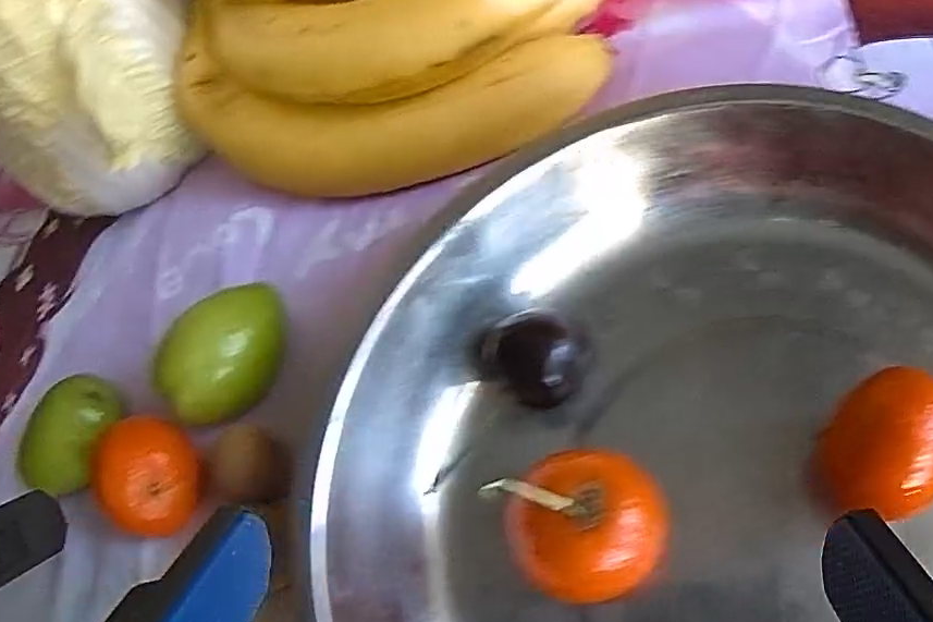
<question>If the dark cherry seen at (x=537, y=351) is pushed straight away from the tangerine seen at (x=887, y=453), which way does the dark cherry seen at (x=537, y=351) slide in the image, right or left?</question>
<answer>left</answer>
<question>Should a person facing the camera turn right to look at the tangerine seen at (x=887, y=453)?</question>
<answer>no</answer>
